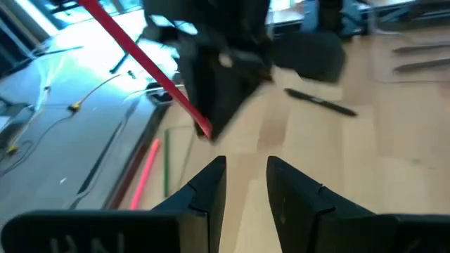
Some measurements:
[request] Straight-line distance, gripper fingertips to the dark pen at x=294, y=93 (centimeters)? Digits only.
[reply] 37.5
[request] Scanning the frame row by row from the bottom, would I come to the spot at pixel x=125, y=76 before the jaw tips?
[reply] no
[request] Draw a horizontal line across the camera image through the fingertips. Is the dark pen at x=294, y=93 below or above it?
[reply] above
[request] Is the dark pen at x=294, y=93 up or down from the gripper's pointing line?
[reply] down
